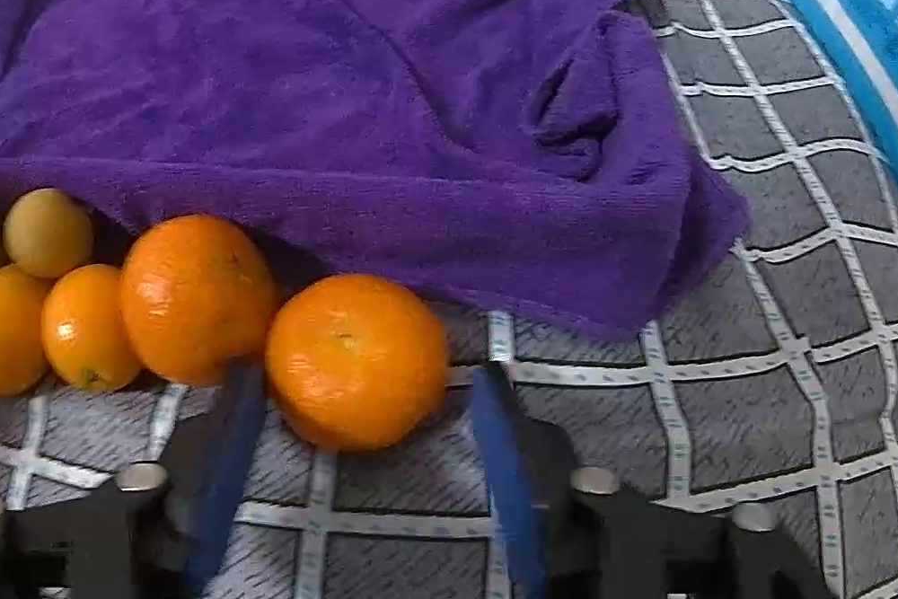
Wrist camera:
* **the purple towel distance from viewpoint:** 19 cm
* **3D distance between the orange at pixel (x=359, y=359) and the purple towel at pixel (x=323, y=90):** 12 cm
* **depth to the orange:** 11 cm
